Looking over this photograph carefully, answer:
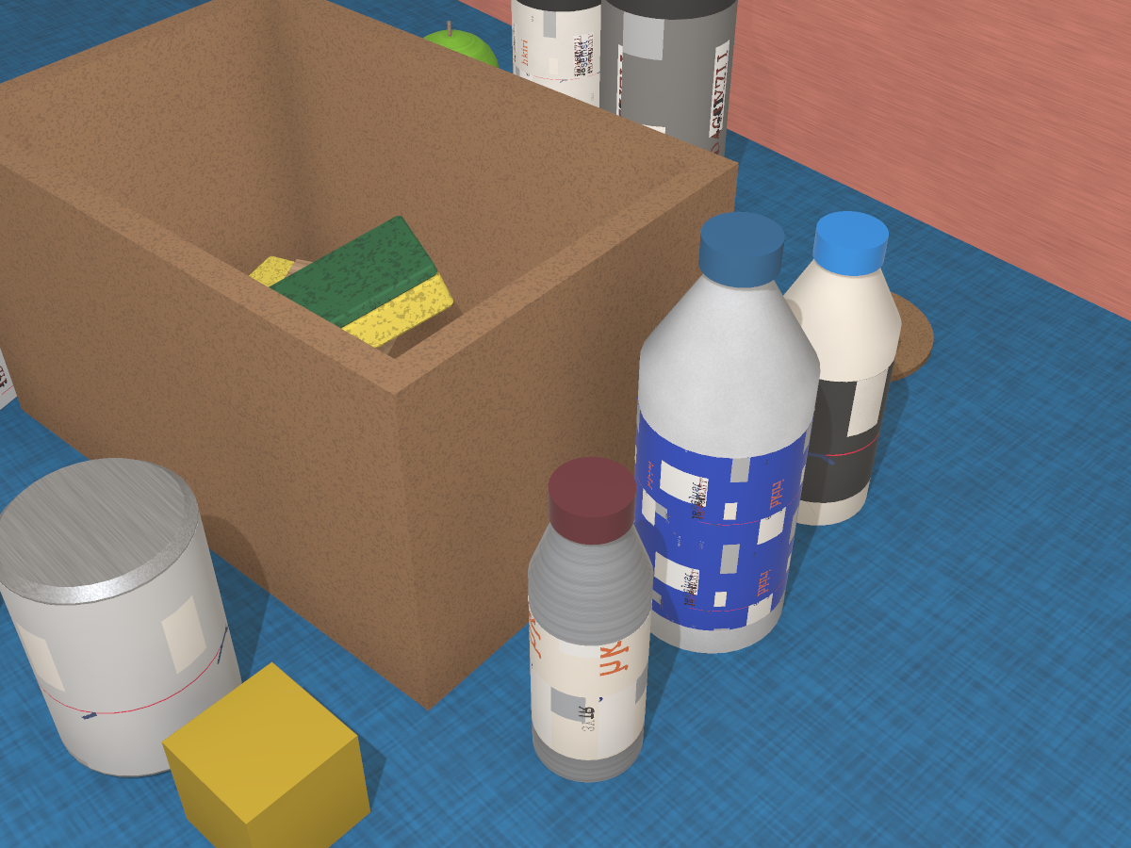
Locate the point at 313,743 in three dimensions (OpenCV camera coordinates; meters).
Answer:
(-0.091, 0.115, 0.480)

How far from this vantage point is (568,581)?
0.458 metres

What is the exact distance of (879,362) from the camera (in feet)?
1.887

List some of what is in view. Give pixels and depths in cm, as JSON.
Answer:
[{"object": "cube", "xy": [269, 768], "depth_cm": 47.2}]

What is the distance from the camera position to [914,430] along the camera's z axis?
686 mm

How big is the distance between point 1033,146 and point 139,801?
0.731 meters

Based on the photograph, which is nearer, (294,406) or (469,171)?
(294,406)

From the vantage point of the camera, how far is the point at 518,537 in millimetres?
548

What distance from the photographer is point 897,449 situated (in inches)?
26.56

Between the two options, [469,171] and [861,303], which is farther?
[469,171]

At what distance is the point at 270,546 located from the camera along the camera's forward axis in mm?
573

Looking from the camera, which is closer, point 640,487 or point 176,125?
point 640,487

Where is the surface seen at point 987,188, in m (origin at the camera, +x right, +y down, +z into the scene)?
(0.310, -0.173, 0.979)

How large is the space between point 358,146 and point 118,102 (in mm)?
122

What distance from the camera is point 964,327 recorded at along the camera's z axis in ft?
2.471

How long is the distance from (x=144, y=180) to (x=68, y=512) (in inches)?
9.96

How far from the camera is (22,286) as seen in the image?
2.002 ft

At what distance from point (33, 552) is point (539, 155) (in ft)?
0.932
